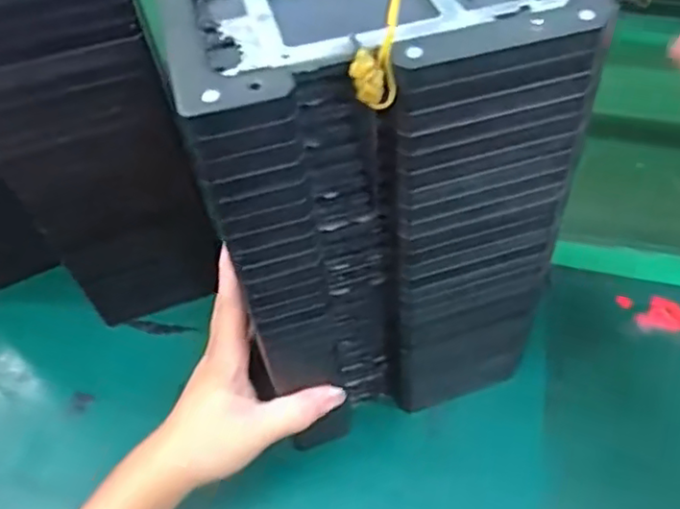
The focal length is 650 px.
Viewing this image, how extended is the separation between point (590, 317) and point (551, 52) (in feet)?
1.082

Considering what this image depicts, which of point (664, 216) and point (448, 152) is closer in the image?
point (448, 152)

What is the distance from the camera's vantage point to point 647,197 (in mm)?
657

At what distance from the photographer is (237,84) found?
9.89 inches

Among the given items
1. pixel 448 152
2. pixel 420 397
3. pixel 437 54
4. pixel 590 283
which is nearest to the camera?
pixel 437 54

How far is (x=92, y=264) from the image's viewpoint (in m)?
0.515

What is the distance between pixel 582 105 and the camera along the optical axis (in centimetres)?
29.5

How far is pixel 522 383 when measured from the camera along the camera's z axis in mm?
508

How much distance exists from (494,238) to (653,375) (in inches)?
9.36

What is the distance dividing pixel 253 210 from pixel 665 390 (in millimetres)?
374

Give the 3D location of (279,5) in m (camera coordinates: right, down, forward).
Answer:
(-0.027, -0.113, 0.291)

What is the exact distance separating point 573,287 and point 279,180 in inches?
14.27

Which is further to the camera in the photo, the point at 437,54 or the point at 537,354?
the point at 537,354

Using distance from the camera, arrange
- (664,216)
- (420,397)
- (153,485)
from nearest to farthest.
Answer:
1. (153,485)
2. (420,397)
3. (664,216)

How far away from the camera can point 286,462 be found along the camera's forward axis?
47.1 cm

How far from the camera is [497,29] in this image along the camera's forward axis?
26.4cm

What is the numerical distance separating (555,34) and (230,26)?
0.139 m

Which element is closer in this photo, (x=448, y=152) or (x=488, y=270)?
(x=448, y=152)

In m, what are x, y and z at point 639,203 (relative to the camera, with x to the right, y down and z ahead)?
(0.316, -0.054, 0.663)

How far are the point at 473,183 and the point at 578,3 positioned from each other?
94 millimetres

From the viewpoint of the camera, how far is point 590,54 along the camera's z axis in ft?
0.881

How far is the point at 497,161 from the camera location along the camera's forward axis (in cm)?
30.7

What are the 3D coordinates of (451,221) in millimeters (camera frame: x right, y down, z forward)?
(58, -17, 333)
